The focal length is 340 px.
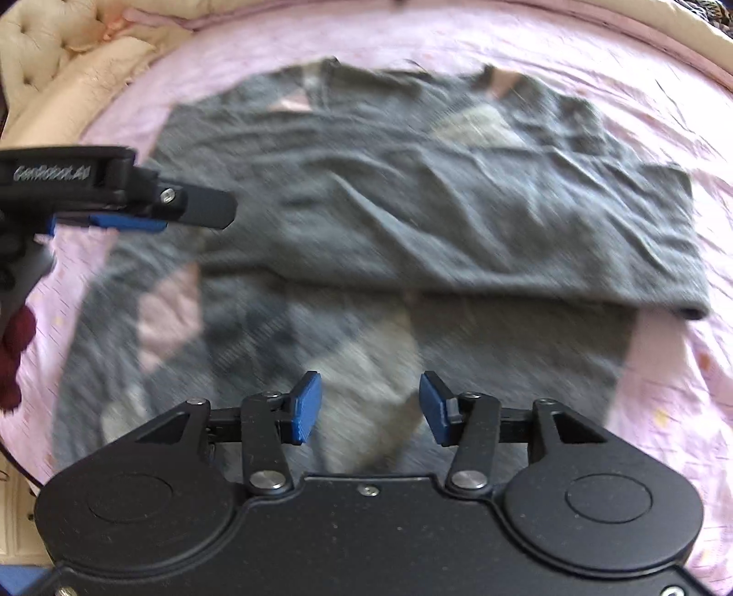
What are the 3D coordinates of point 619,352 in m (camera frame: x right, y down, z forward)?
(0.134, 0.027, 0.149)

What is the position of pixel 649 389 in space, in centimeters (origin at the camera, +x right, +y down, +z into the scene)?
(15.6, 4.8, 14.0)

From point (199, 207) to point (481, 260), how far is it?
0.465 ft

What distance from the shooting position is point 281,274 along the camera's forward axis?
19.6 centimetres

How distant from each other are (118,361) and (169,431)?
170 millimetres

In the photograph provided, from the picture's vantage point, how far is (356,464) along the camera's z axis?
0.150 meters

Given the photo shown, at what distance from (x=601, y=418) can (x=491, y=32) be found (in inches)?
17.15

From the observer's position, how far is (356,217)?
20.2 centimetres

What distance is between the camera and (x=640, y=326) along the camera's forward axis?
153 mm

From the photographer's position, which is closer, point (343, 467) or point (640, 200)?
point (343, 467)

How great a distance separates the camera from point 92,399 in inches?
7.21

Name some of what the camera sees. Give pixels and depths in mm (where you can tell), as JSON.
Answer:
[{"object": "sweater", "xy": [435, 196], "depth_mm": 197}, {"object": "dark red glove", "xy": [13, 348]}]

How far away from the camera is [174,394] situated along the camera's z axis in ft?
0.577

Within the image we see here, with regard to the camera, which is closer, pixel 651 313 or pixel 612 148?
pixel 651 313

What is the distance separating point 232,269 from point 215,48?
0.489 m

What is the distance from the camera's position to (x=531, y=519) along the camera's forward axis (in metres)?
0.044

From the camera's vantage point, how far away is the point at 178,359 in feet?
0.605

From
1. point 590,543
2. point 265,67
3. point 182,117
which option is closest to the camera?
point 590,543
